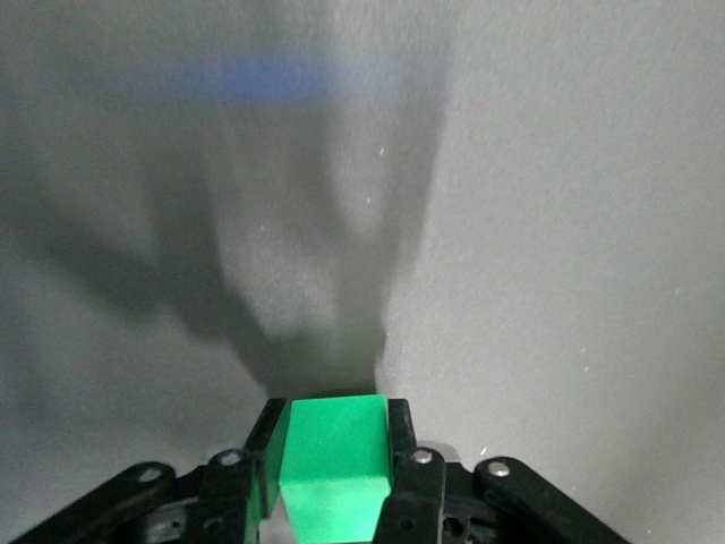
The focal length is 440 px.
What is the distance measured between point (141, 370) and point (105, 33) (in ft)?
0.353

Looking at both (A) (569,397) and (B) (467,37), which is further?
(A) (569,397)

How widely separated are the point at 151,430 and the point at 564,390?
17.7cm

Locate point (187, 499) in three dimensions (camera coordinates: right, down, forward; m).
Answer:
(-0.044, 0.055, 0.108)

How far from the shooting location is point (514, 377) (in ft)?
0.618

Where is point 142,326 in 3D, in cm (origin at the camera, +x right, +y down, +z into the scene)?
(-7.6, 1.7, 14.8)

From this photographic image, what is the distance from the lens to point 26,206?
0.402ft

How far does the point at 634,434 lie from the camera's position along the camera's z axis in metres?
0.224

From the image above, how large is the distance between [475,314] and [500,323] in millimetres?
12

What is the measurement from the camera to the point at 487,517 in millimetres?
104

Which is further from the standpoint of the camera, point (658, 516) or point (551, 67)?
point (658, 516)

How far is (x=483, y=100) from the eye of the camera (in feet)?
0.415

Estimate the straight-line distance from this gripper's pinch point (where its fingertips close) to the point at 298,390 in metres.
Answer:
0.026

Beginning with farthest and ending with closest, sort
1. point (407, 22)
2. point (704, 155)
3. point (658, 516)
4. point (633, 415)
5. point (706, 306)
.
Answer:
point (658, 516) → point (633, 415) → point (706, 306) → point (704, 155) → point (407, 22)

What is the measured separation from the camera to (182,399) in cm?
16.7

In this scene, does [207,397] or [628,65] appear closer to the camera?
[628,65]

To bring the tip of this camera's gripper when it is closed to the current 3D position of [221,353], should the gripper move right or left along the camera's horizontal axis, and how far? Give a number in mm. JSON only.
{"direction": "left", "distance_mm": 42}

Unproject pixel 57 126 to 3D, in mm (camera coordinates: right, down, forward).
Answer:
(-80, -39, 113)

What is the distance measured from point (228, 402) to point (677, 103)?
0.186m

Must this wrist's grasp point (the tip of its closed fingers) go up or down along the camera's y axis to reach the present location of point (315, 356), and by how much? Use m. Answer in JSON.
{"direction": "up", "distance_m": 0.032}

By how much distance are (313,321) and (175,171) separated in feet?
0.219

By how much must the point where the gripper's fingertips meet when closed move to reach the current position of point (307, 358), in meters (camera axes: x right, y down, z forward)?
(-0.012, -0.031, 0.002)

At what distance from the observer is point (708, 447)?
0.241 metres

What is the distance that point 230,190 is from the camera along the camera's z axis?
129mm

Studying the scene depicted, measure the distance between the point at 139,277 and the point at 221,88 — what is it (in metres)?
0.064

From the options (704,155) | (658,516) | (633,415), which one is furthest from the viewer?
(658,516)

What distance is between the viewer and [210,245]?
5.39 inches
